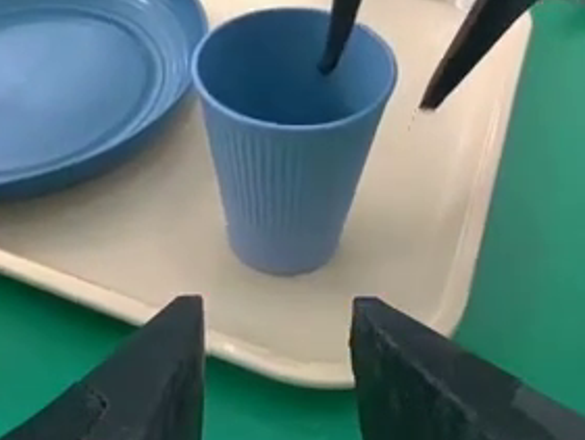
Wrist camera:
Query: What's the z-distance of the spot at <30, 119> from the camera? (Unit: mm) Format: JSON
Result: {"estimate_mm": 415}
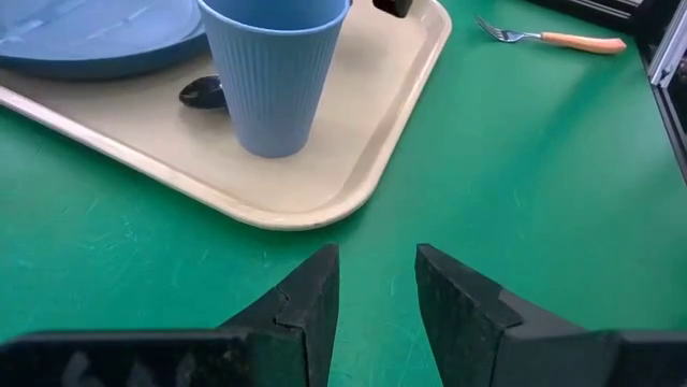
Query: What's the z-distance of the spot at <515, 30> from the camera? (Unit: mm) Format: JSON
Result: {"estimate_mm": 433}
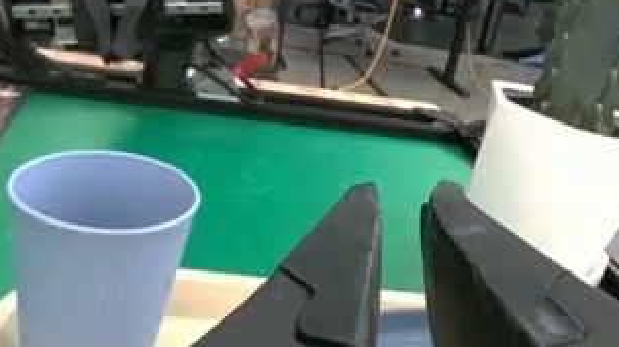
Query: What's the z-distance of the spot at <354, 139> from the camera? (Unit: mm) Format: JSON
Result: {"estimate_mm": 803}
